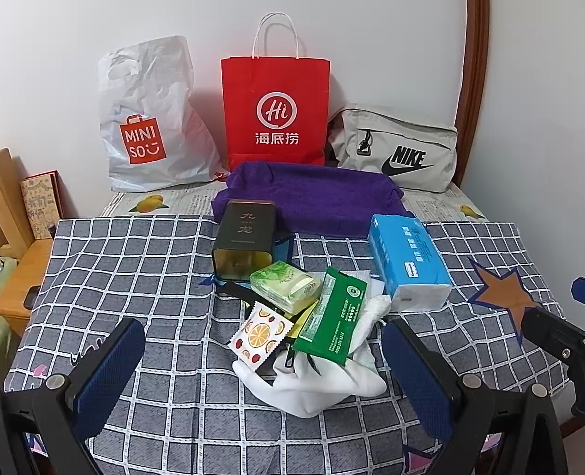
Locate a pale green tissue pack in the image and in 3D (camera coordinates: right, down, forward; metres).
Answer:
(285, 288), at (-0.007, 0.058, 0.317)

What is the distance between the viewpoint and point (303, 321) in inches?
12.09

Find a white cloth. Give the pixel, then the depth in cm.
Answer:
(315, 381), 24.6 cm

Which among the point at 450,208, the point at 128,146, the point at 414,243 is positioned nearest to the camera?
the point at 414,243

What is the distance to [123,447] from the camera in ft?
0.623

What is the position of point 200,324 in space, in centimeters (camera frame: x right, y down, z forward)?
(-11.0, 10.7, 32.0)

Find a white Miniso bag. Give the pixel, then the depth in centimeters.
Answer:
(149,127), 45.9 centimeters

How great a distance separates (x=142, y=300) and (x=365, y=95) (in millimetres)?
719

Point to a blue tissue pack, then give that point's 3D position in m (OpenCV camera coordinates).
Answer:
(408,260), at (0.157, 0.031, 0.362)

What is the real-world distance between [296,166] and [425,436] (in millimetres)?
567

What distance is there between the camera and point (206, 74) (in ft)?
1.949

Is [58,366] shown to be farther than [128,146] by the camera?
No

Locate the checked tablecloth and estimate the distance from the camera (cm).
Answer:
[158,270], 39.2 cm

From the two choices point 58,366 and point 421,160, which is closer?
point 58,366

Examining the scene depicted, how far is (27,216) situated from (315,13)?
1.057m

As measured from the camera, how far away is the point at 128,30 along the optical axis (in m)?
0.471

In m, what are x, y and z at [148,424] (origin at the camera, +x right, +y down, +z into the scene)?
(-0.143, 0.195, 0.218)

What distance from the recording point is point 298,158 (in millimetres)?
640

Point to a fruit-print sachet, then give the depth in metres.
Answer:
(260, 335), 0.291 metres

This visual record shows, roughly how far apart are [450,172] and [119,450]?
0.862 meters

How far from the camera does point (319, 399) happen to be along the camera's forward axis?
9.42 inches

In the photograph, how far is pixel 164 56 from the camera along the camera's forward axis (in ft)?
1.300

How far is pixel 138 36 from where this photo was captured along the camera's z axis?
49.0 cm
